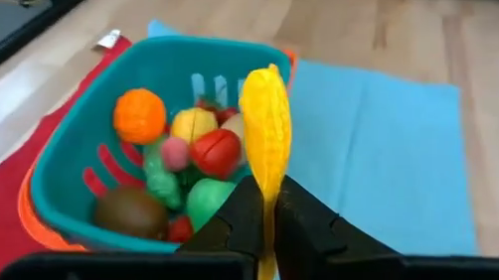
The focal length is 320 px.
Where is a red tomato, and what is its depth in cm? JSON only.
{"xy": [215, 153], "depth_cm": 27.4}
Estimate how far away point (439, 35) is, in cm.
47.3
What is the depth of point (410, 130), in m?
0.349
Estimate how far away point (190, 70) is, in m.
0.355
